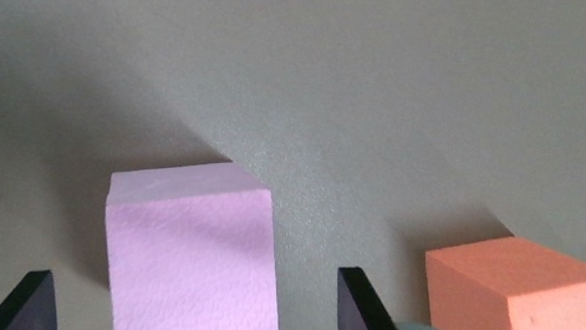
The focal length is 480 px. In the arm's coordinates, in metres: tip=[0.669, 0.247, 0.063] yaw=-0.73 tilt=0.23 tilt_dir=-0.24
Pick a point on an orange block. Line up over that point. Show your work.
Orange block: pixel (502, 294)
Spot straight below the gripper: (196, 271)
Error right in the image ≈ 0.136 m
Error up in the image ≈ -0.027 m
Image right, in the arm's axes = (cos(yaw), sin(yaw)) = (cos(-0.73), sin(-0.73)) = (0.745, -0.667)
Image up, in the arm's axes = (-sin(yaw), cos(yaw)) = (0.667, 0.745)
Move = error right × image right + error up × image up = 0.136 × (0.745, -0.667) + (-0.027) × (0.667, 0.745) = (0.083, -0.111) m
Goal = tip + move = (0.669, 0.247) + (0.083, -0.111) = (0.752, 0.136) m
Distance to move = √(0.083² + (-0.111)²) = 0.139 m
Lined up to begin with (within 0.02 m)? 0.139 ≥ 0.02, so no
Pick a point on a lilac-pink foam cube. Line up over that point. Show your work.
Lilac-pink foam cube: pixel (189, 228)
Spot straight below the gripper: (196, 271)
Error right in the image ≈ -0.002 m
Error up in the image ≈ 0.016 m
Image right, in the arm's axes = (cos(yaw), sin(yaw)) = (cos(-0.73), sin(-0.73)) = (0.745, -0.667)
Image up, in the arm's axes = (-sin(yaw), cos(yaw)) = (0.667, 0.745)
Move = error right × image right + error up × image up = -0.002 × (0.745, -0.667) + 0.016 × (0.667, 0.745) = (0.009, 0.013) m
Goal = tip + move = (0.669, 0.247) + (0.009, 0.013) = (0.678, 0.260) m
Distance to move = √(0.009² + 0.013²) = 0.016 m
Lined up to begin with (within 0.02 m)? 0.016 < 0.02, so yes
